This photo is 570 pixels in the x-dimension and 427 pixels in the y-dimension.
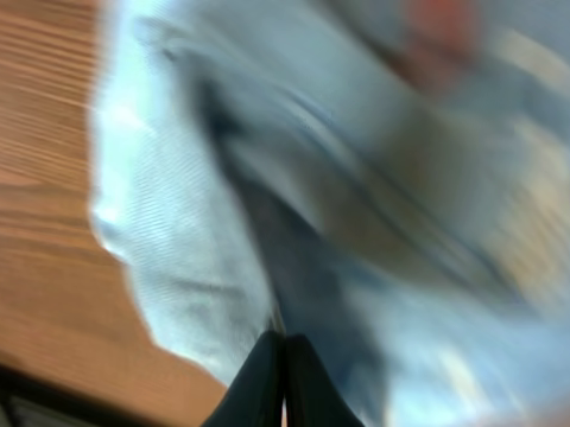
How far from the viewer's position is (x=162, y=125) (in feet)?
0.498

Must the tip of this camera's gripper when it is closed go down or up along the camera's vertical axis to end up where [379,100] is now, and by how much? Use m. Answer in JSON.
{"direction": "up", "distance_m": 0.075}

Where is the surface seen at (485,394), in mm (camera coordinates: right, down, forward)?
(102, 93, 197)

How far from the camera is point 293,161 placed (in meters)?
0.156

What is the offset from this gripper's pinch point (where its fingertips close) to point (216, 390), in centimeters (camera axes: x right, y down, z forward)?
(-4.5, 8.4, 16.1)

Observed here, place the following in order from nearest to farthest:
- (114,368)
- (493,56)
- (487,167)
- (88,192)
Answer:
(493,56) < (487,167) < (88,192) < (114,368)

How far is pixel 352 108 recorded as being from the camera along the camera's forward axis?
14.0 centimetres

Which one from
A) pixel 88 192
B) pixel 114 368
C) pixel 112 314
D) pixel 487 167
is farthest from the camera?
pixel 114 368

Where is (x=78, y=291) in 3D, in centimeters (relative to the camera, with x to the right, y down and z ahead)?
(-12.9, 4.9, 23.9)

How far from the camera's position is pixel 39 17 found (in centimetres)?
15.1

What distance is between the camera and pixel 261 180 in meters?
0.161

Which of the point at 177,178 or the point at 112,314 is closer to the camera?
the point at 177,178

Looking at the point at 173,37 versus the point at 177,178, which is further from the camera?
the point at 177,178

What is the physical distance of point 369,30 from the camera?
124mm

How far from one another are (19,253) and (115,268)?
69 mm

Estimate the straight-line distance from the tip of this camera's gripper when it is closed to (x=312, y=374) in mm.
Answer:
27

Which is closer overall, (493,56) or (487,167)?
(493,56)

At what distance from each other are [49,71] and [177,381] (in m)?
0.204

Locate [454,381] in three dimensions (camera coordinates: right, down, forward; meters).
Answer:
(0.087, 0.087, 0.198)

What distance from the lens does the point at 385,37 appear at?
12.5 cm

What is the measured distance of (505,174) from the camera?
0.467ft

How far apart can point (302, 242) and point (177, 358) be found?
0.137m

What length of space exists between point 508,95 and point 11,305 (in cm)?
32.0

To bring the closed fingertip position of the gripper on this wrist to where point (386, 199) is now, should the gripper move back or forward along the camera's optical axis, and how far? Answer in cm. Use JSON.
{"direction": "forward", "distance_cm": 6.1}

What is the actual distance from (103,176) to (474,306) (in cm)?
17.9

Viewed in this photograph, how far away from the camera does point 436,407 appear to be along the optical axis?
20.8 cm

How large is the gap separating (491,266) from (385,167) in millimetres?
62
